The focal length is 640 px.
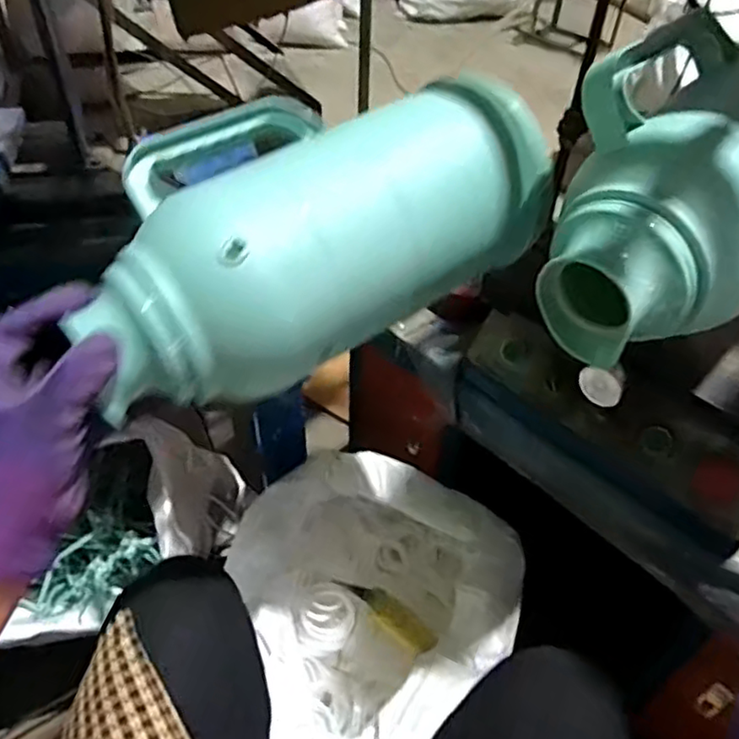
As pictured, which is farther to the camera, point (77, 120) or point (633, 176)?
point (77, 120)

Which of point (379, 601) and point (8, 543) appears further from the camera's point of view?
point (379, 601)

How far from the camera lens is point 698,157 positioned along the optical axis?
0.390 m

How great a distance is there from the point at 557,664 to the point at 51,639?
66.4 centimetres

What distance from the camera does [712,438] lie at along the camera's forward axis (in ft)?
2.073

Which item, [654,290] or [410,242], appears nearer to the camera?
[654,290]

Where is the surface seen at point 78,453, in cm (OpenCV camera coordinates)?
(-16.6, 4.8, 36.6)

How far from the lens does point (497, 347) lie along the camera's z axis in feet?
2.510

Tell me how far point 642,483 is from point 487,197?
39.5cm

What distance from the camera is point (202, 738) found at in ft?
1.695

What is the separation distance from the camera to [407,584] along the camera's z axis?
87.0cm

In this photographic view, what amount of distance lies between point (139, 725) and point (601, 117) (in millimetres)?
534

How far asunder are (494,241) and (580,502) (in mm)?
392

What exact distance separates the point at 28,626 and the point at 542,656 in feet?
2.175

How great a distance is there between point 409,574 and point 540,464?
246mm

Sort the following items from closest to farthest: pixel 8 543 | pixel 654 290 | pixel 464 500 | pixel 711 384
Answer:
pixel 8 543
pixel 654 290
pixel 711 384
pixel 464 500

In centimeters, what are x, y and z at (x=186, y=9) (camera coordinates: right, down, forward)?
(-20.4, -40.2, 71.8)

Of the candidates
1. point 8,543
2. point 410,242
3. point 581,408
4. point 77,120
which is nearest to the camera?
point 8,543

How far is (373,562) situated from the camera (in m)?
0.900

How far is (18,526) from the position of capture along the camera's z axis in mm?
356

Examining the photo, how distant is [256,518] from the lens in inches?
30.32

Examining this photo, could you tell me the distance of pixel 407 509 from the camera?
32.62 inches

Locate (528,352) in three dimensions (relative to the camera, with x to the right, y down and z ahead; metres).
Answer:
(0.182, -0.020, 0.737)
